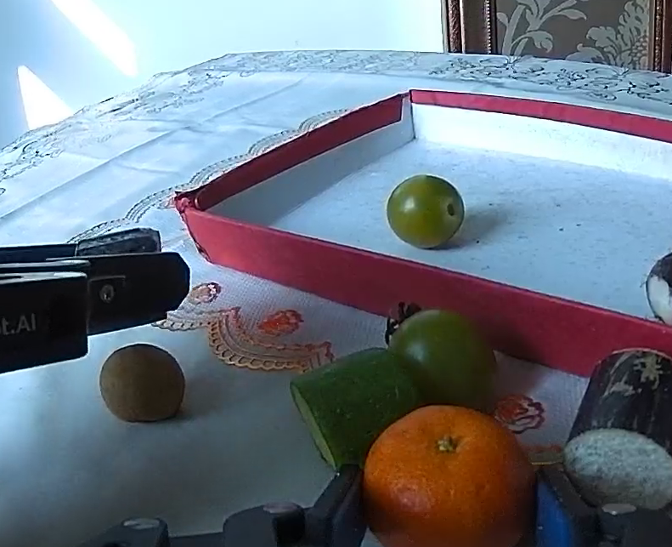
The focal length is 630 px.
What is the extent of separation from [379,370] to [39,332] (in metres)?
0.093

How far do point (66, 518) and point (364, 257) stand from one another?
135 mm

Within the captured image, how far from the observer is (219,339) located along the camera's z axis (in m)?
0.254

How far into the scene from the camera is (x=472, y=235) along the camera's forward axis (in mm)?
293

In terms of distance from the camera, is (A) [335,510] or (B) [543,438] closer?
(A) [335,510]

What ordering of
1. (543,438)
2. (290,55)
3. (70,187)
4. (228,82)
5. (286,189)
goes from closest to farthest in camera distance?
(543,438), (286,189), (70,187), (228,82), (290,55)

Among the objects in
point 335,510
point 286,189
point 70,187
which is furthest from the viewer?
point 70,187

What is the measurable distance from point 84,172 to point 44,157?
11.2 centimetres

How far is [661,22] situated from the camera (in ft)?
3.013

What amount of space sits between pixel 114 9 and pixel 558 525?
1058mm

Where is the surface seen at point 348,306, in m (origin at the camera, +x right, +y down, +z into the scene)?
(0.005, 0.013, 0.255)

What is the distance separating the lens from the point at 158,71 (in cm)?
100.4

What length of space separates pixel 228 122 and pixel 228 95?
3.95 inches

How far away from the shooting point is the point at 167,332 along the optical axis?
0.864 feet

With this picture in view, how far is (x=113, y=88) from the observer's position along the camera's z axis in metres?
1.006

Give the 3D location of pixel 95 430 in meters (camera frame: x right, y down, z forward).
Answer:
(-0.089, 0.054, 0.214)

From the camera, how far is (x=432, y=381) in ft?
0.586

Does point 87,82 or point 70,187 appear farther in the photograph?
point 87,82

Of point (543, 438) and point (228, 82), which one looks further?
point (228, 82)

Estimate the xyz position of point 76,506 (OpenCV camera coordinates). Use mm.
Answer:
(-86, 71, 182)

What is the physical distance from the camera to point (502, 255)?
272 mm

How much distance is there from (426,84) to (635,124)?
0.275 m

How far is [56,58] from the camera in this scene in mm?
971
